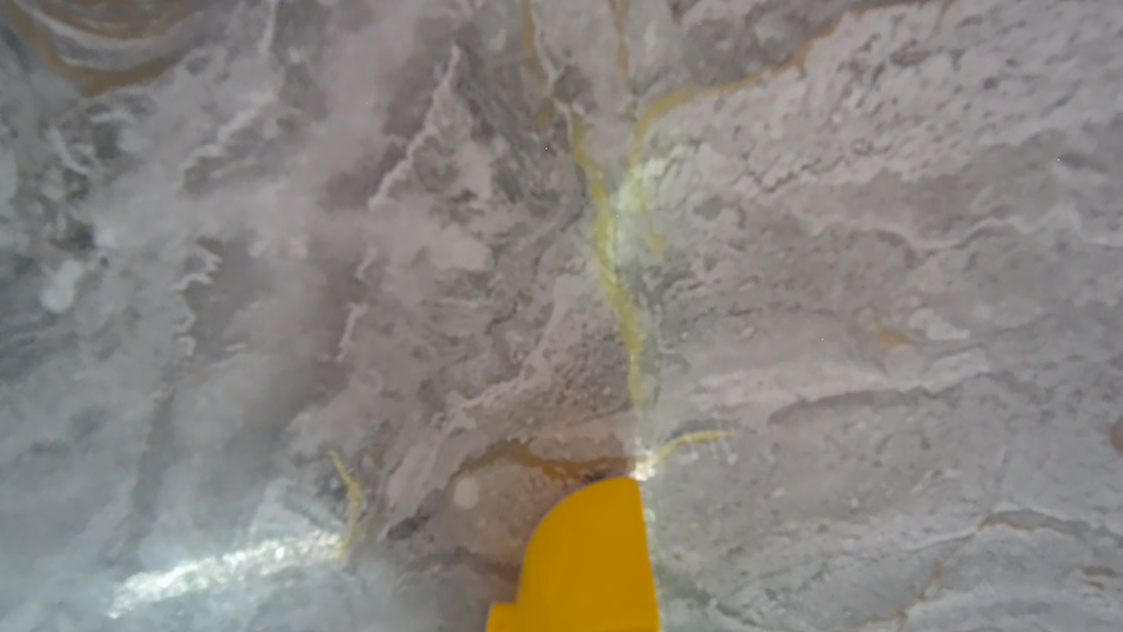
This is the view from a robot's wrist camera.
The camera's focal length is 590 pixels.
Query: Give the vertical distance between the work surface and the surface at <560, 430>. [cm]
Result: approximately 0.0 cm
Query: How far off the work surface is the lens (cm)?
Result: approximately 8.7 cm
